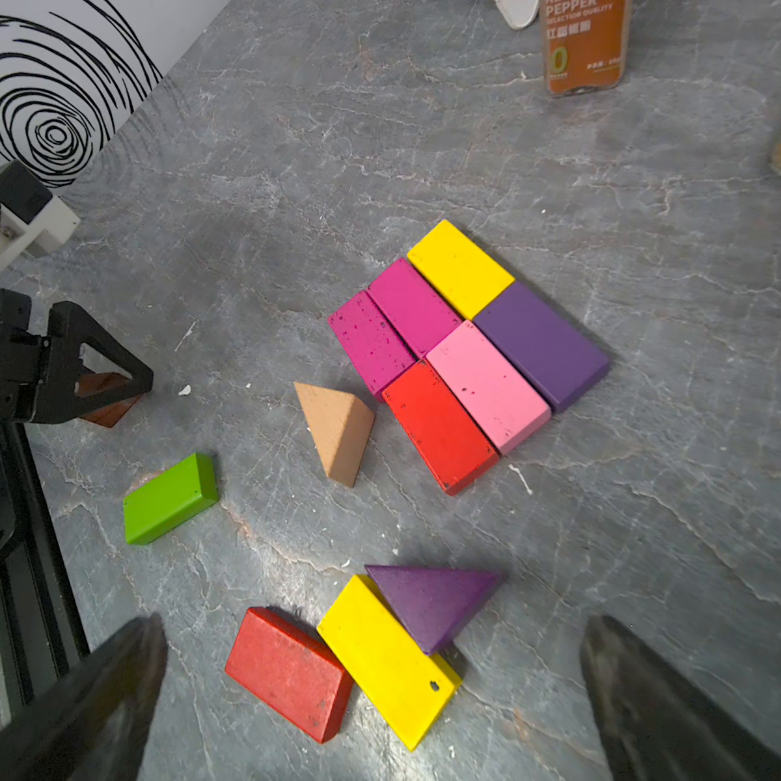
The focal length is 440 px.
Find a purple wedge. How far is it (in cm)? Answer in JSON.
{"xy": [430, 601], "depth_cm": 17.3}
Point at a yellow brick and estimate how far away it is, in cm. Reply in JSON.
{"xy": [386, 665], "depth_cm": 18.5}
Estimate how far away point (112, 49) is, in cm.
51.9
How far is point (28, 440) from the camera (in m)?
0.37
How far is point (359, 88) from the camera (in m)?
0.35
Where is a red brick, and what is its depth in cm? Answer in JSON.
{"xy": [289, 672], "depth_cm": 20.0}
